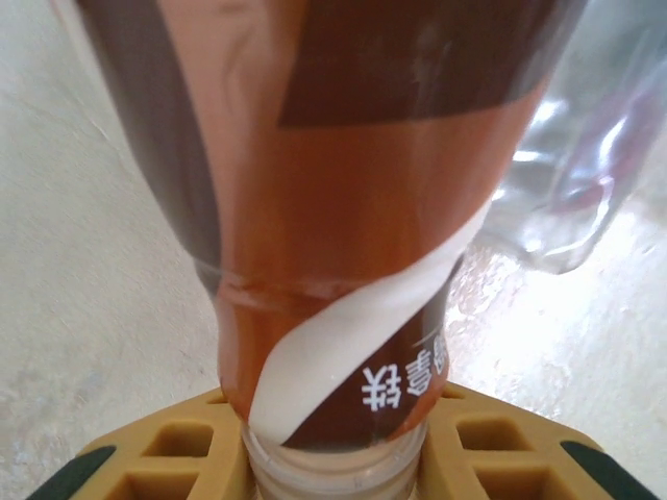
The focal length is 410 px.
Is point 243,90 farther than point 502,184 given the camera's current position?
No

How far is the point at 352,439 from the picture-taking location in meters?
0.057

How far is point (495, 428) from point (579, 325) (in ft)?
0.398

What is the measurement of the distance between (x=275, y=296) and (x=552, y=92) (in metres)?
0.160

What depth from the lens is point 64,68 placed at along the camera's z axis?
0.177 metres

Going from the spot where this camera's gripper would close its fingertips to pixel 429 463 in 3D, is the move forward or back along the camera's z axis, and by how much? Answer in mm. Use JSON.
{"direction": "back", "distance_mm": 29}

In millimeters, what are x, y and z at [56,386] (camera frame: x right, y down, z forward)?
(-129, 66, 190)

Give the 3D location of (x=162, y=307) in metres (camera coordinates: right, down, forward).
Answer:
(-0.075, 0.027, 0.182)

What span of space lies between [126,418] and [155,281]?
67 millimetres

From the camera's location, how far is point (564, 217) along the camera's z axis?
0.533 ft

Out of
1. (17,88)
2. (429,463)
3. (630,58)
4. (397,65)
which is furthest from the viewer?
(17,88)

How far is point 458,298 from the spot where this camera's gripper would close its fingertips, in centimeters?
9.3

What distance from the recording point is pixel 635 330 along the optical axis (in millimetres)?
165

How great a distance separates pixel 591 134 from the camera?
160 millimetres

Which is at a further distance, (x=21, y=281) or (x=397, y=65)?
(x=21, y=281)

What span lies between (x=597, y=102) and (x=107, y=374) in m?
0.241

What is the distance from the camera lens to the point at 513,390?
6.72 inches

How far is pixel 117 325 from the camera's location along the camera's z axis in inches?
7.26

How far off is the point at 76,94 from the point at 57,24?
0.102 ft

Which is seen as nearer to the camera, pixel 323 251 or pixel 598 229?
pixel 323 251

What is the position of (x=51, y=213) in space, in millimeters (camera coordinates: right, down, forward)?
(-127, -16, 183)

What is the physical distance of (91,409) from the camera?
0.620 ft

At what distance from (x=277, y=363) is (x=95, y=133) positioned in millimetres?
171

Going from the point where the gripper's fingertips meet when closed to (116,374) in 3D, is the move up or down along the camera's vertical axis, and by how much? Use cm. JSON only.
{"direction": "down", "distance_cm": 2.5}

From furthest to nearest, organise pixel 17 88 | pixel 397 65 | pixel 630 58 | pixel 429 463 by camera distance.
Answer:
pixel 17 88
pixel 630 58
pixel 429 463
pixel 397 65

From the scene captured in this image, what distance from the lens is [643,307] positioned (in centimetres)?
16.4

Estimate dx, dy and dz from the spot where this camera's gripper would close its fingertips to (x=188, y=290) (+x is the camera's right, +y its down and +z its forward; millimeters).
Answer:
(-63, -15, 86)
